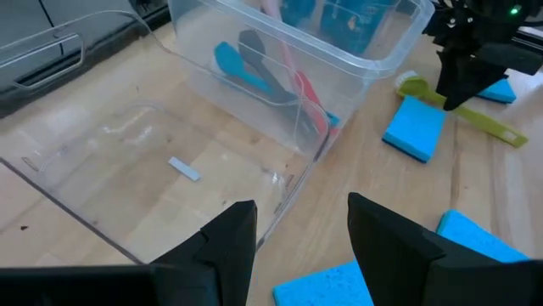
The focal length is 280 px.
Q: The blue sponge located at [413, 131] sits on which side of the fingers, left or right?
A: right
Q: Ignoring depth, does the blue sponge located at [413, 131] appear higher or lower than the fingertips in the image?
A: Higher.
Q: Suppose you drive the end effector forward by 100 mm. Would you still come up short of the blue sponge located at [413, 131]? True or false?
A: True.
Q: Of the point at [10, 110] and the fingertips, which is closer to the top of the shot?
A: The point at [10, 110].
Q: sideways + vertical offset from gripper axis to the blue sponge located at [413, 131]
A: Right: 173 mm, then down: 37 mm.
